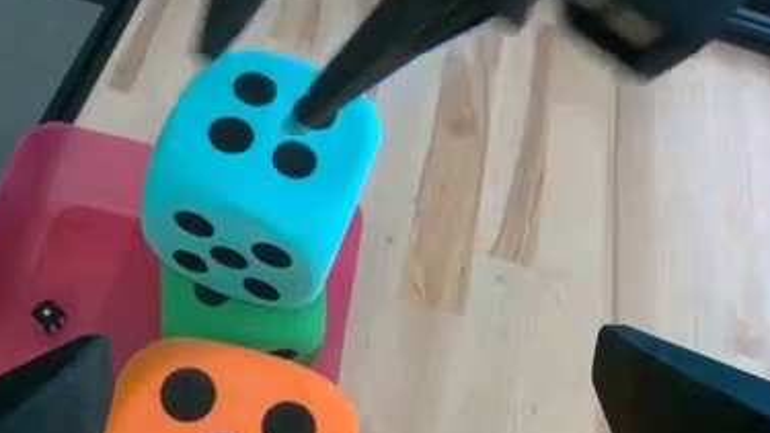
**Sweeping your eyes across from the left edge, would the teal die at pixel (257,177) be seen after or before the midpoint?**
before

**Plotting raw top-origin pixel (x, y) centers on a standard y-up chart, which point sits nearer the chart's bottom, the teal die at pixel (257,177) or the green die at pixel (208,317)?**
the teal die

